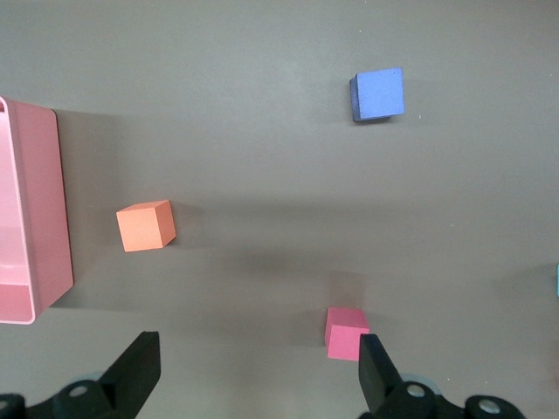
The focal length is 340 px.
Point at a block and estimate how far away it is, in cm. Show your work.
Location: (146, 224)
Edges: (120, 231), (173, 221)
Size in pixels = sqrt((173 - 120)^2 + (231 - 221)^2) = 54 px
Actual size ≈ 8.0 cm
Depth = focal length * actual size / size in pixels = 340 * 8.0 / 54 = 50.4 cm
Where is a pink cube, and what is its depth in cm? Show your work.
Location: (346, 323)
Edges: (344, 359), (349, 308)
Size in pixels = sqrt((349 - 344)^2 + (359 - 308)^2) = 51 px
Actual size ≈ 8.1 cm
Depth = focal length * actual size / size in pixels = 340 * 8.1 / 51 = 54.0 cm
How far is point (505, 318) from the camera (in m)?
0.572
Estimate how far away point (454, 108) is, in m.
0.500
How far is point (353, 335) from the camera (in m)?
0.524
